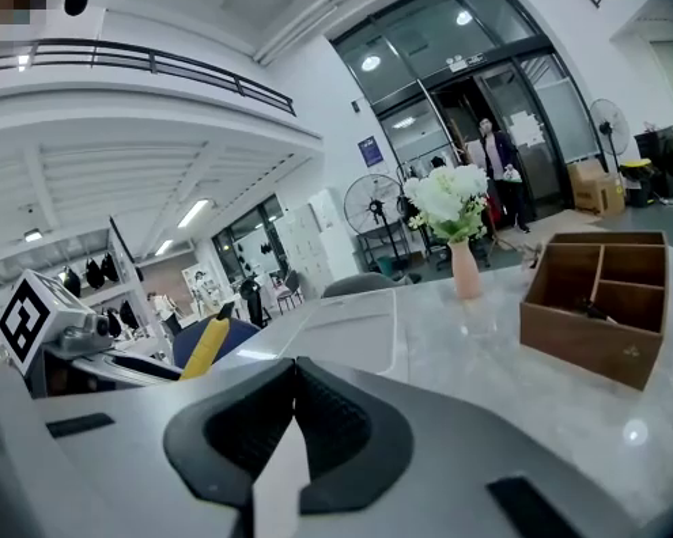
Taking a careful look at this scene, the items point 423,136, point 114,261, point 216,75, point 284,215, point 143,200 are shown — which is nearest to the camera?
point 114,261

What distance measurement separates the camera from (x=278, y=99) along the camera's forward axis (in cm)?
292.9

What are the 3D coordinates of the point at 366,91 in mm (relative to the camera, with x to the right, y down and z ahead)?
(666, -3167, 3007)

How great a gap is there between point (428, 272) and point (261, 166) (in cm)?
342.3

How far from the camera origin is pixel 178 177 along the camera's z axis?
2.335m

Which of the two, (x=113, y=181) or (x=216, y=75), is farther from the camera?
(x=216, y=75)

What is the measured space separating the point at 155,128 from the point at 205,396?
220.9cm

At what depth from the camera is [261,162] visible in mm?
3322

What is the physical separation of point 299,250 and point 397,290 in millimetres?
3319

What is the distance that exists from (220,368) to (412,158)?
3661mm

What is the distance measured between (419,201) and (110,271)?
2.116 metres

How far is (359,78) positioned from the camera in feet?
9.676

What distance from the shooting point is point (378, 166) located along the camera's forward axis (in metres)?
3.198

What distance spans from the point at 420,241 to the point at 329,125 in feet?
8.389

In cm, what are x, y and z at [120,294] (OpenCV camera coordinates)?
(-128.1, 17.5, 82.0)

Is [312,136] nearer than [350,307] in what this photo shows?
No

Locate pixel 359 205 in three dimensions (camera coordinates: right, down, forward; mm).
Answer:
(416, -1084, 3467)

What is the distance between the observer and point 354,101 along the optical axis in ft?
9.534

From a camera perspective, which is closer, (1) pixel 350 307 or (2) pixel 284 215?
(1) pixel 350 307

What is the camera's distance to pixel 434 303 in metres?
0.493

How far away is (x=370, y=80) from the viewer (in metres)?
2.911

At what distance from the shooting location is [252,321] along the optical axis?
176.2 centimetres

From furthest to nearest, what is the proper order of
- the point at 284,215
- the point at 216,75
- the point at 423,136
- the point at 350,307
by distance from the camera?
the point at 284,215 → the point at 423,136 → the point at 216,75 → the point at 350,307
